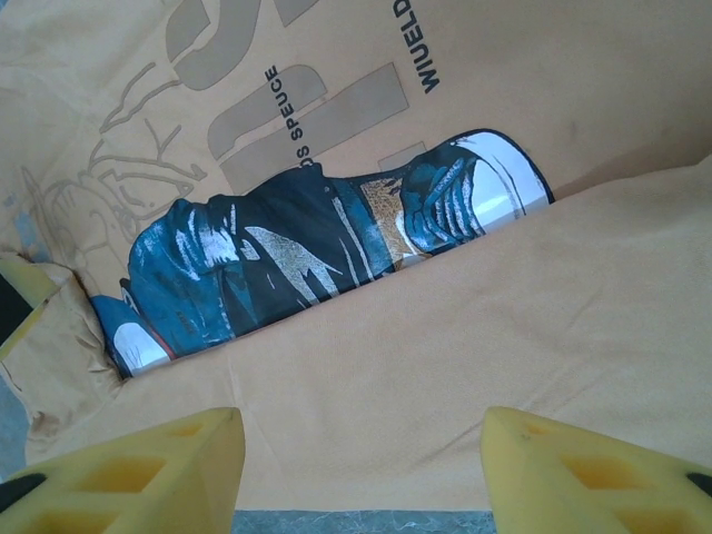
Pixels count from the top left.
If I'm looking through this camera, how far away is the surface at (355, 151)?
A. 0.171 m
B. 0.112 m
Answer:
A
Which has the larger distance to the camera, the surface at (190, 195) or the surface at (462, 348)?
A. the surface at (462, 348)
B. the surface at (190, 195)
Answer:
B
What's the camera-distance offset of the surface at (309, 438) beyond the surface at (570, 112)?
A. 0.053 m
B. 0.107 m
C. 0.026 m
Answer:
B
